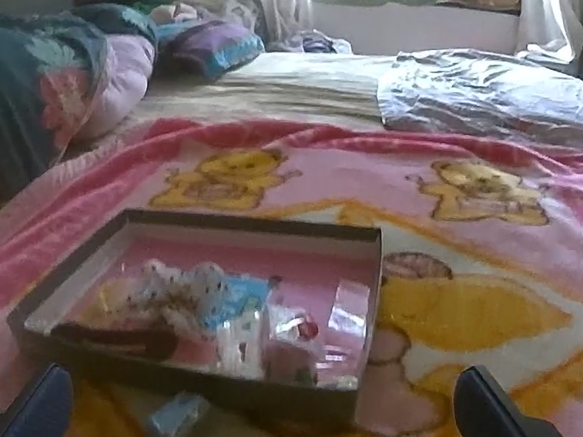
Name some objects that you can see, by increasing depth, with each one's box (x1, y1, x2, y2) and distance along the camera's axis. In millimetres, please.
1. blue packet: [199, 274, 278, 332]; 446 mm
2. purple pillow: [158, 19, 264, 79]; 1430 mm

